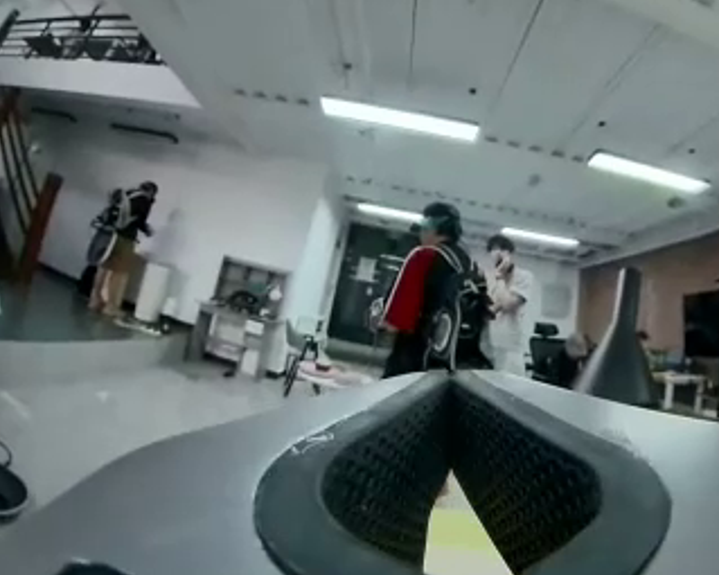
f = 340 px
[request] The surface at x=548, y=25 and the surface at x=382, y=195: which one is nearer to the camera?
[reply] the surface at x=548, y=25
[request] Checking: how far is the surface at x=228, y=167 from my camera right now (centimetres)?
[reply] 460 centimeters
[request] Check if the surface at x=449, y=109 is closer to camera than the surface at x=285, y=37. True or false?
[reply] false
[request] The surface at x=688, y=341 — depth (centimetres)?
[reply] 277 centimeters
[request] Estimate depth: the surface at x=197, y=366. Report lengths in centimetres.
[reply] 401 centimeters
